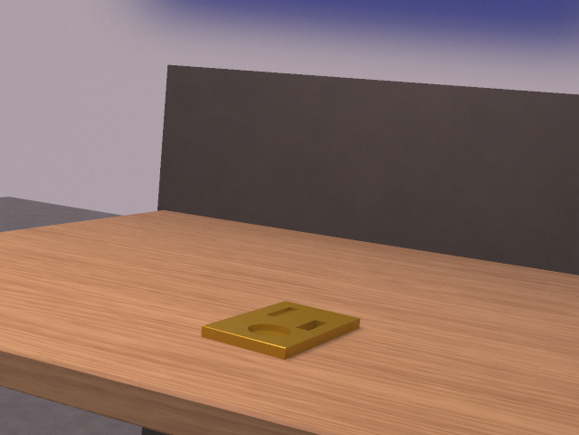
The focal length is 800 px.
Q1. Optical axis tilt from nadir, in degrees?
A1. 82°.

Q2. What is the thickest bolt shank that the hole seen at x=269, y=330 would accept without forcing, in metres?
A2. 0.036 metres.

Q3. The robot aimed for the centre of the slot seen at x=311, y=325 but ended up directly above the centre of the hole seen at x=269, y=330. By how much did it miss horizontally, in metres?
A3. 0.046 metres.

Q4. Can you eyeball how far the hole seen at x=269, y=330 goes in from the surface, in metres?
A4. 0.006 metres.

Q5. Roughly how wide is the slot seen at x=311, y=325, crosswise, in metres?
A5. 0.013 metres.

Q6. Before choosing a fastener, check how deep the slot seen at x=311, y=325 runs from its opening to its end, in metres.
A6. 0.007 metres.

